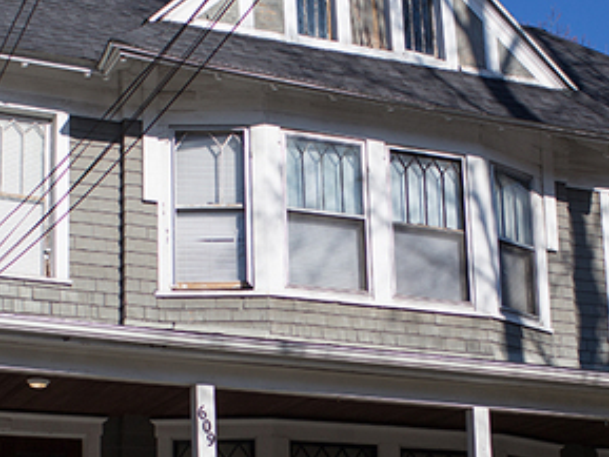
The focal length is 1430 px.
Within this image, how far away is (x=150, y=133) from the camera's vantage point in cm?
1353

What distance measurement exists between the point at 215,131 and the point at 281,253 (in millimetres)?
1335

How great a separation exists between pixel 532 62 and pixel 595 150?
1.20 meters

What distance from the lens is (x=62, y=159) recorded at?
525 inches

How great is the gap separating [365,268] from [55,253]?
9.60ft

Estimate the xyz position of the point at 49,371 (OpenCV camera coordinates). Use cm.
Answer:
(-194, 109, 1086)

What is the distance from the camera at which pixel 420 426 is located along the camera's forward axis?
1376 centimetres

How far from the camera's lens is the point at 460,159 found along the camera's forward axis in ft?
47.7

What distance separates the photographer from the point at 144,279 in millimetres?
13148

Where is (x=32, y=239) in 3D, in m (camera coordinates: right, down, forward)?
(-2.46, 0.10, 13.07)

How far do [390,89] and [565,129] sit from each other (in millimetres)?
2024

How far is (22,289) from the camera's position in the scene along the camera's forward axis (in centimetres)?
1278

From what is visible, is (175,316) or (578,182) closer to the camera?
(175,316)

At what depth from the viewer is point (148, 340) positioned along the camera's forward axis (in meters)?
10.9

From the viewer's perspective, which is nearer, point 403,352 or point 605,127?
point 403,352

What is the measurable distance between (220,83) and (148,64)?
75 centimetres

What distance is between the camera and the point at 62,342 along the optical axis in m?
10.8

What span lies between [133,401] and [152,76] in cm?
314

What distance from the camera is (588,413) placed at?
12.9 m

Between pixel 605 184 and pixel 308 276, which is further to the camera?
pixel 605 184

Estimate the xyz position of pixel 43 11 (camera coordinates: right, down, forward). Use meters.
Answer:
(-2.52, -2.08, 14.09)
